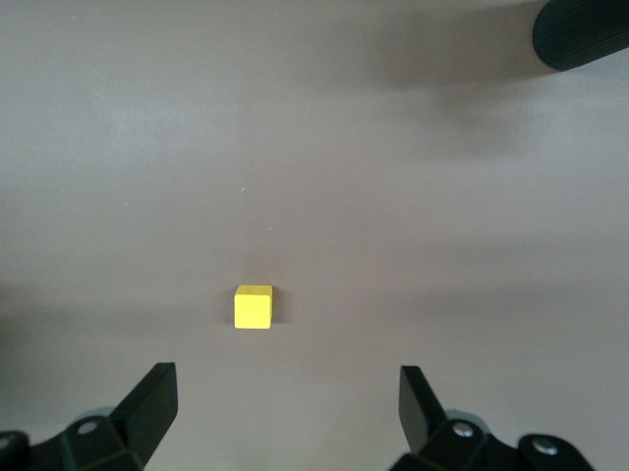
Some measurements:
Operator check: the yellow block at pixel (254,298) left or right of TCP?
Answer: Left.
How far forward is the yellow block at pixel (254,298), measured from the fingertips along where the gripper points? Round it. Write numbers in words.
Answer: Thirty-six centimetres.
